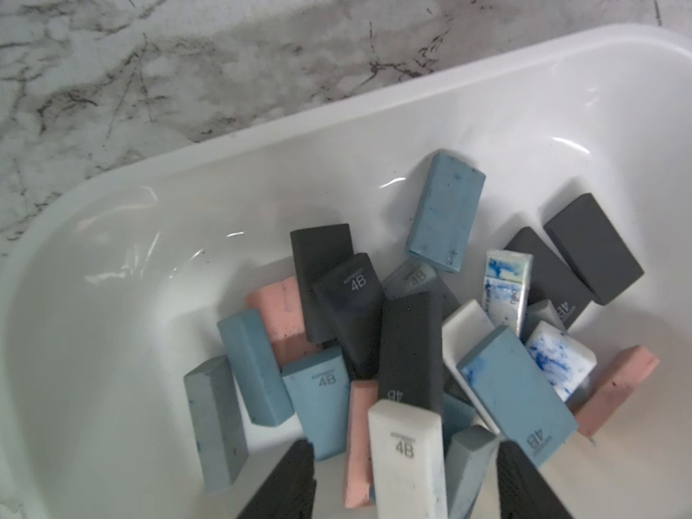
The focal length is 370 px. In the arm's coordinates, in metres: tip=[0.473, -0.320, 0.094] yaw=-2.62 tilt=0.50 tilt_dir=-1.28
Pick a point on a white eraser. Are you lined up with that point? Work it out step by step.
White eraser: pixel (411, 491)
Going straight down, the gripper lands at: (389, 419)
Gap right in the image ~ 0.007 m
Gap up in the image ~ -0.020 m
Image right, in the arm's axes = (cos(yaw), sin(yaw)) = (cos(-2.62), sin(-2.62)) = (-0.867, -0.498)
Image up, in the arm's axes = (-sin(yaw), cos(yaw)) = (0.498, -0.867)
Move = gap right * image right + gap up * image up = 0.007 * (-0.867, -0.498) + (-0.020) * (0.498, -0.867) = (-0.016, 0.014) m
New position = tip + move = (0.473, -0.320) + (-0.016, 0.014) = (0.457, -0.306) m
Length of the move = sqrt((-0.016)**2 + 0.014**2) = 0.021 m
Lined up (within 0.02 m)? 0.021 >= 0.02, so no
